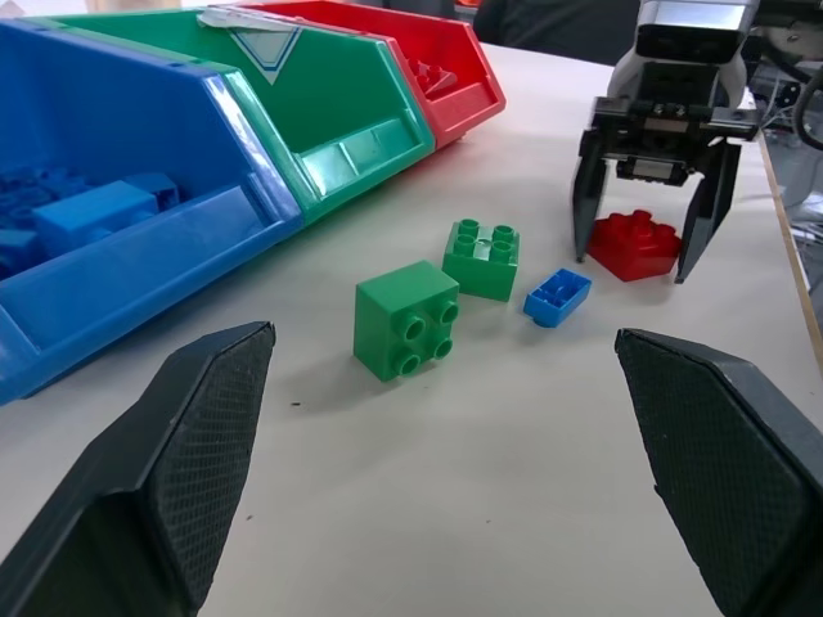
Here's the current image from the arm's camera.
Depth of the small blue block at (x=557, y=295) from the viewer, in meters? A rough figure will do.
It's 0.21m away.

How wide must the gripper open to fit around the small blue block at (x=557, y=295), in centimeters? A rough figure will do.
roughly 2cm

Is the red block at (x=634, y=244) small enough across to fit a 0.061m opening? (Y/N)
Y

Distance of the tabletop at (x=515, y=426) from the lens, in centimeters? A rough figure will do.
Looks like 17cm.

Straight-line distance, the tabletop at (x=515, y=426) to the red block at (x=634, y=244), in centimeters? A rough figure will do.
12cm

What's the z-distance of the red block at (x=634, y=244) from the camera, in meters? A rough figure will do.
I'd say 0.24m.

